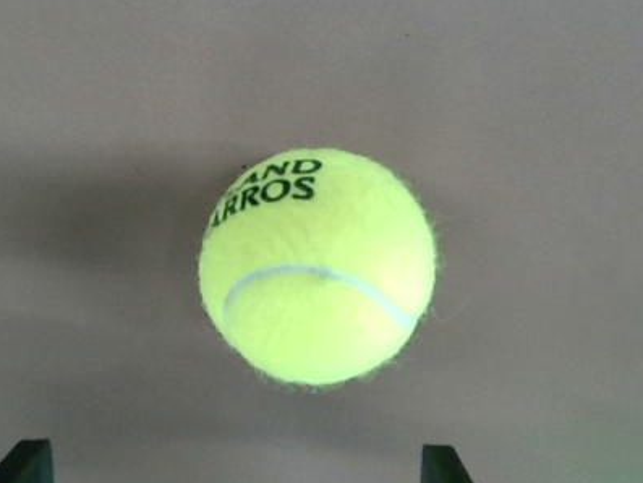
- For this image, determine the depth of the tennis ball. Report lengths in centimeters. Round it. Digits only.
= 15
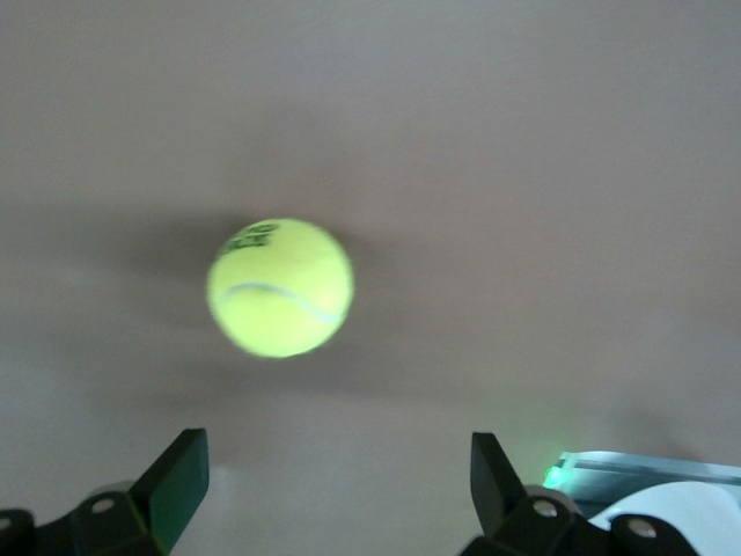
- For this image, determine the depth of the tennis ball. Report lengths in centimeters. Round it. Digits only.
= 19
